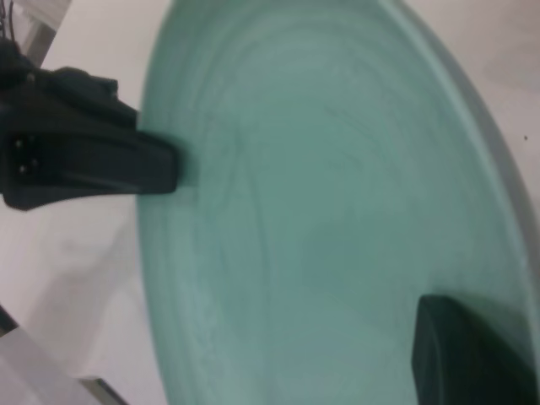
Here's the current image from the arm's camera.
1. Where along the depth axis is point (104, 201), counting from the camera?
58.8 centimetres
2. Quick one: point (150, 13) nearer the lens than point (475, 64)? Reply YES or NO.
NO
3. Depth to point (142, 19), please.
66.7 centimetres
